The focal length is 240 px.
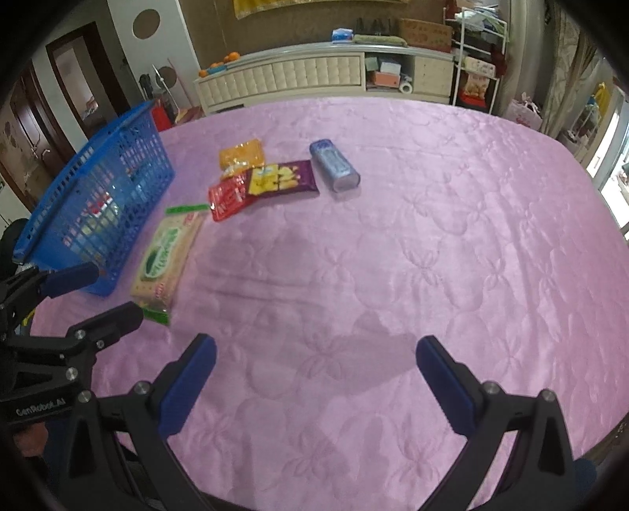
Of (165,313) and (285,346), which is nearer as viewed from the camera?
(285,346)

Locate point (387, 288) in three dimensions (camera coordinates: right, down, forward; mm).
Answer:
(53, 16, 173)

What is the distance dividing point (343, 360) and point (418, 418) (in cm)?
6.6

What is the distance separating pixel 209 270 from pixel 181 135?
1.252ft

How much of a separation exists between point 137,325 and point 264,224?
14.5cm

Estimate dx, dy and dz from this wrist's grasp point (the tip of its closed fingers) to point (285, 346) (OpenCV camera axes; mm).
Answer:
(-22, 18, 31)

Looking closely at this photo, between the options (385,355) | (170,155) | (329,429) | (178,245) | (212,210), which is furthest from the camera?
(170,155)

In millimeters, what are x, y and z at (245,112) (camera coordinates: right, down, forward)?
(-139, -303, 387)

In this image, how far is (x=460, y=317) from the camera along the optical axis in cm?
15.3

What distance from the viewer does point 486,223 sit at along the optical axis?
19.2 centimetres

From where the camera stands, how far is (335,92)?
122.2 cm

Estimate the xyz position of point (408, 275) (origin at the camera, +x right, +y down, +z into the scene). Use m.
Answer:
(0.071, 0.006, 0.176)

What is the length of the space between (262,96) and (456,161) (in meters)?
1.523

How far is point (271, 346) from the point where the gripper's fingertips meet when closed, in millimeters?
49

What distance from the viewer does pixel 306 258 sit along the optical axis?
195 millimetres

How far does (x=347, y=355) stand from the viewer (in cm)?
15.2

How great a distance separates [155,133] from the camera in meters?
0.229

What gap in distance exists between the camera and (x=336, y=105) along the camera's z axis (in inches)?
13.73

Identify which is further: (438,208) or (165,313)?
(438,208)

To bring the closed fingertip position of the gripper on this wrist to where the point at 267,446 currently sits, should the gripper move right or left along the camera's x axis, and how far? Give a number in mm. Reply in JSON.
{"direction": "left", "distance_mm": 32}

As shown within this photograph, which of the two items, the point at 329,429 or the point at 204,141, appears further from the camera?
the point at 204,141

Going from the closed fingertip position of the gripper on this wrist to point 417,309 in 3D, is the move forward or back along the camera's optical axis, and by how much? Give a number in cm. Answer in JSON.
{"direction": "forward", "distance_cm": 3.2}

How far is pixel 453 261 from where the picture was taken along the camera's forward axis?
0.177 meters

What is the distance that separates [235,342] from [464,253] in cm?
19.9

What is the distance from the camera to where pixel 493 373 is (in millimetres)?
126

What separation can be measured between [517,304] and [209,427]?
25.9 cm

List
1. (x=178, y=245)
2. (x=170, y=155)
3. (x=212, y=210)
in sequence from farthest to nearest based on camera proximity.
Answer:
(x=170, y=155) → (x=212, y=210) → (x=178, y=245)
